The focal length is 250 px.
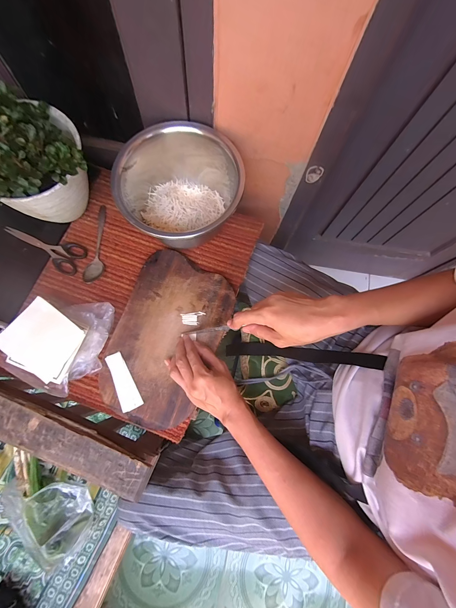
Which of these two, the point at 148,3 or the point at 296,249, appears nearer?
the point at 148,3

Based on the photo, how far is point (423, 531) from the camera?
0.674ft

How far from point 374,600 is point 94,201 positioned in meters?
0.723

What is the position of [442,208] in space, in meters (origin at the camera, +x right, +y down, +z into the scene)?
(0.528, -0.233, 0.657)

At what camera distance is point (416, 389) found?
9.98 inches

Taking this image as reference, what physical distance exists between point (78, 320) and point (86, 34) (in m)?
0.432

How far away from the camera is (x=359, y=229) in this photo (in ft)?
2.544

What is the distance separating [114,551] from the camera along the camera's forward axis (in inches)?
21.61

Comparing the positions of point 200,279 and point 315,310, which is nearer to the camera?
point 315,310

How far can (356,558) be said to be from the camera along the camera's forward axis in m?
0.261

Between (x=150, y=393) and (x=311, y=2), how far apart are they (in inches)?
21.86

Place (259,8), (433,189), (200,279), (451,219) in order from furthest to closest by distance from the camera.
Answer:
(451,219) → (433,189) → (200,279) → (259,8)

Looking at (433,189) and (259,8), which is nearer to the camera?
(259,8)

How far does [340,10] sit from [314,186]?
0.826ft

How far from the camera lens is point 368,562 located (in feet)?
0.841

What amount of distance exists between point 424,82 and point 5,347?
2.610 feet

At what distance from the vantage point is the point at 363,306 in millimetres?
316

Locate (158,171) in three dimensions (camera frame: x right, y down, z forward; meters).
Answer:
(-0.152, -0.282, 0.558)

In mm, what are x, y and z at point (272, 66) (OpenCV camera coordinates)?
(60, -324, 370)

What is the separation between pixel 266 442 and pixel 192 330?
8.38 inches

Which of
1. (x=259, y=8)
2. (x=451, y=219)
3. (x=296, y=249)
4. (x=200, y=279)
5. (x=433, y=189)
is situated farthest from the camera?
(x=296, y=249)

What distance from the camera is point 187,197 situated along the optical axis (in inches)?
19.74

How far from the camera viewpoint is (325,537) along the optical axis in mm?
279
